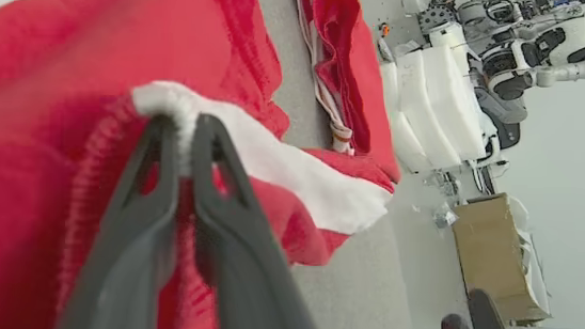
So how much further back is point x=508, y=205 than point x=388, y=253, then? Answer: 2.11 meters
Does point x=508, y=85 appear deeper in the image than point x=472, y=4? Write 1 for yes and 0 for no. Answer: 0
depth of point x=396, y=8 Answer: 3.46 meters
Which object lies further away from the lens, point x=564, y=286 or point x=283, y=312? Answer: point x=564, y=286
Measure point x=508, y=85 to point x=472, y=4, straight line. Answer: 1.12 meters
